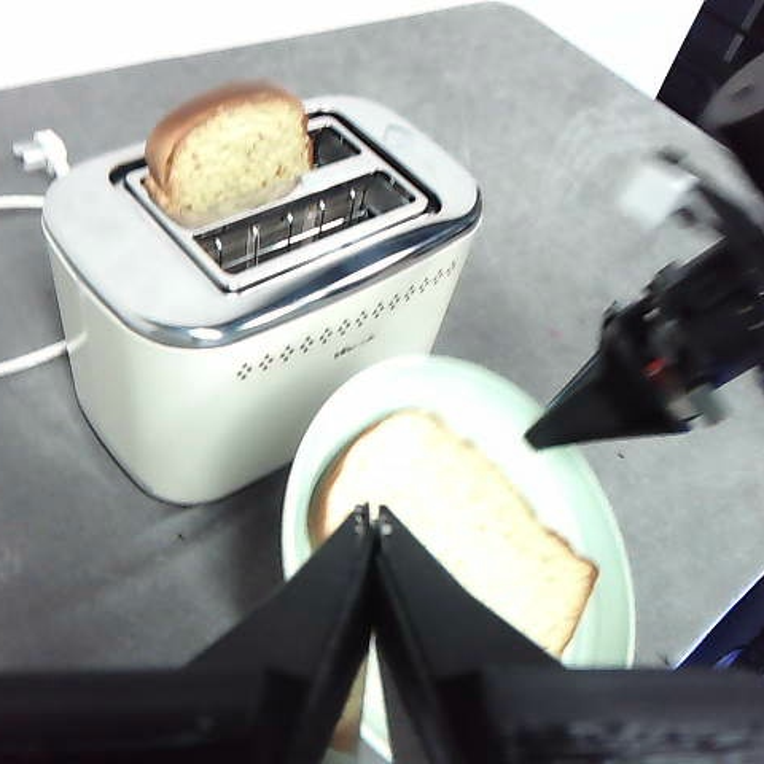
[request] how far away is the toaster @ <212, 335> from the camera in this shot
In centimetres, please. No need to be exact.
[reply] Maybe 35 cm.
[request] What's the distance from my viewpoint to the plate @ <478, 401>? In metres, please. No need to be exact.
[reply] Maybe 0.41 m.
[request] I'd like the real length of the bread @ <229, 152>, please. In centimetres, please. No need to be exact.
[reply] Around 10 cm long.
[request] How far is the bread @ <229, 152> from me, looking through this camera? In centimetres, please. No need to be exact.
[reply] Maybe 41 cm.
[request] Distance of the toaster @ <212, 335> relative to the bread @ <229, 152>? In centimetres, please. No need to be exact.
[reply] It comes to 12 cm.
